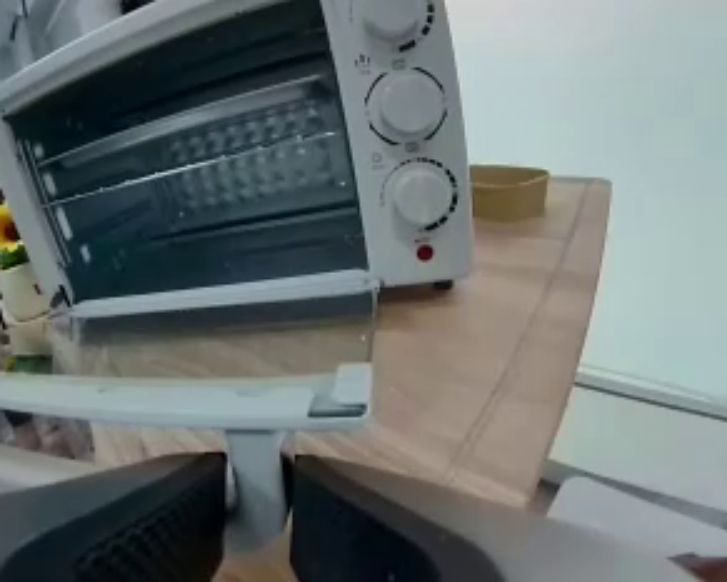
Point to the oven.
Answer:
(231, 138)

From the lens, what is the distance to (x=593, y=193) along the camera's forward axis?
1.735ft

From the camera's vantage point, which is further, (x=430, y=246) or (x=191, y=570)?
(x=430, y=246)

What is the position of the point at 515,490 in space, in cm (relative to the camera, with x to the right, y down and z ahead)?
(7.1, 8.8, 16.0)

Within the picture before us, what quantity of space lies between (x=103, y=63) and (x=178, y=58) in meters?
0.063

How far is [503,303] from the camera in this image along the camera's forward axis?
303 millimetres

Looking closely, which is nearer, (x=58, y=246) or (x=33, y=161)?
(x=33, y=161)

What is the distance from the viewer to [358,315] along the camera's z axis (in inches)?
12.20

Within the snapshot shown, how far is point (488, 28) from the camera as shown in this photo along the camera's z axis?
0.832 m

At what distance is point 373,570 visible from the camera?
7.5cm

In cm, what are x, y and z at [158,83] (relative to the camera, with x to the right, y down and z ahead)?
(-16.1, -17.3, 25.1)

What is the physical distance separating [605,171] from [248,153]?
0.917 meters

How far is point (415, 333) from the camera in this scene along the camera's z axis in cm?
28.3

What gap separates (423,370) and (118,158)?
12.09 inches

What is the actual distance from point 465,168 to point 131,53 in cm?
26.6

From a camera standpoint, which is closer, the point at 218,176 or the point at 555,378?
the point at 555,378

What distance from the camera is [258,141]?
0.274m

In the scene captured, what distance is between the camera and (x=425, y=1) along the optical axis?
0.676 feet
